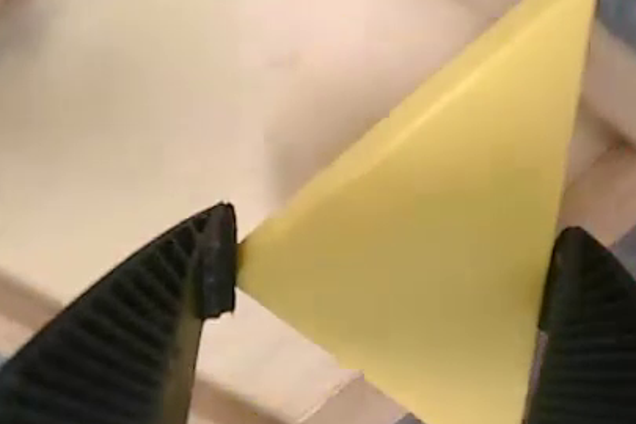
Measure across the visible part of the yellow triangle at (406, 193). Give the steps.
Actual span ≈ 3.8 cm
Opposite edges: (316, 177), (557, 220)
Span in the image = √((557 − 316)² + (220 − 177)²) = 245 px
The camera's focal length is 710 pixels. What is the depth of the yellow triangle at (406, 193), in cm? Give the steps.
Distance = focal length × actual span / span in the image = 710 × 3.8 / 245 = 11.0 cm
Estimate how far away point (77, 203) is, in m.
0.149
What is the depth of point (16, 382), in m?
0.085
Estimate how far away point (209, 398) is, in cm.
16.4
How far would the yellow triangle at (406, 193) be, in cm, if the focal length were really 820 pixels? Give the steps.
Distance = focal length × actual span / span in the image = 820 × 3.8 / 245 = 12.7 cm
